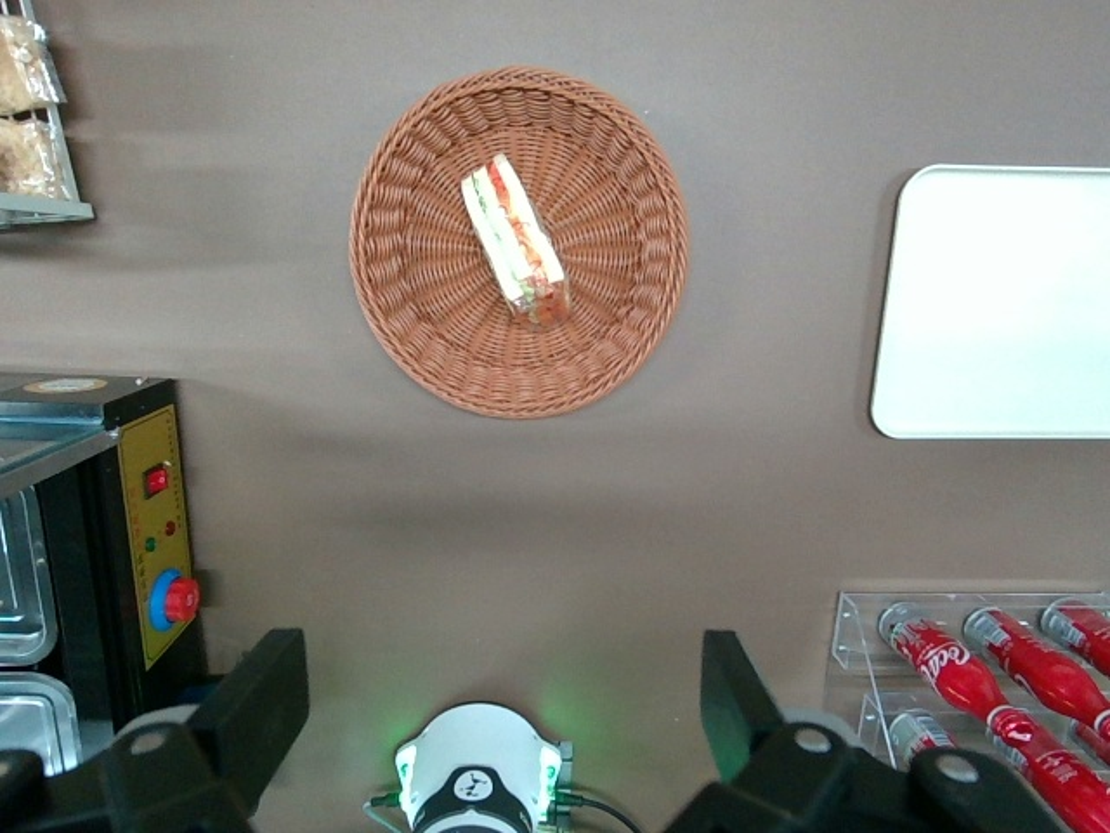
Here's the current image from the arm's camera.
When you look at this photo, can you tell me which of the two, the sandwich or the round reddish-brown wicker basket, is positioned farther away from the camera that took it? Answer in JSON.
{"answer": "round reddish-brown wicker basket"}
Set the gripper width for the round reddish-brown wicker basket: how wide is it? Answer in millimetres. Answer in JSON.
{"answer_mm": 293}
How far back from the lens is the cream tray? Answer in millimetres. Answer in JSON.
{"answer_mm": 668}
What distance is there between the cream tray located at (998, 304) and the sandwich located at (512, 238)? Answer in millimetres. Answer in JSON.
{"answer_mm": 494}
